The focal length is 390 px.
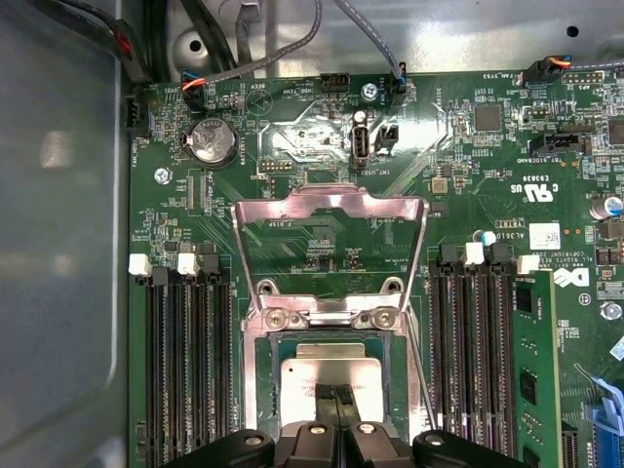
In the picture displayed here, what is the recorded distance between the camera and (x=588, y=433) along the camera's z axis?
0.16 m

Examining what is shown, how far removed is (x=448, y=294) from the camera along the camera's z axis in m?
0.17

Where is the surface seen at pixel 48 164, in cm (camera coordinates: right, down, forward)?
(-9.0, -2.5, 13.0)

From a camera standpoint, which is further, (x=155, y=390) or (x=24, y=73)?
(x=155, y=390)

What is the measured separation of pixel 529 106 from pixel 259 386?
172mm

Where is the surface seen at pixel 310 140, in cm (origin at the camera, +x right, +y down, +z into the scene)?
(-0.1, -4.4, 17.4)

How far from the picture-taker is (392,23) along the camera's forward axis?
18.9 centimetres

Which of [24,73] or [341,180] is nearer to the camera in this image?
[24,73]

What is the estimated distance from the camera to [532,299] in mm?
145

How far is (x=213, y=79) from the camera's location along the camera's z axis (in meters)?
0.16

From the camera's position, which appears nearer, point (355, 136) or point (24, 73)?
point (24, 73)

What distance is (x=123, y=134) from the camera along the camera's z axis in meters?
0.17

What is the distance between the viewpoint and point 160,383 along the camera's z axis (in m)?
0.17

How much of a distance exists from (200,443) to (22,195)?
12.0 cm

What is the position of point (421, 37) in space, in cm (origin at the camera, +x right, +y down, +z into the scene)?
(5.4, -9.9, 18.8)

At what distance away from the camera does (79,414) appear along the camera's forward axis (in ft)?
0.47

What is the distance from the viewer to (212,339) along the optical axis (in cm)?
16.9

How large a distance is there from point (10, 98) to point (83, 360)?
0.09 m

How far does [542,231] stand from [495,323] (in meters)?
0.04

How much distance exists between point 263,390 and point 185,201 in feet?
0.30

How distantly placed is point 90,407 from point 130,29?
0.16m
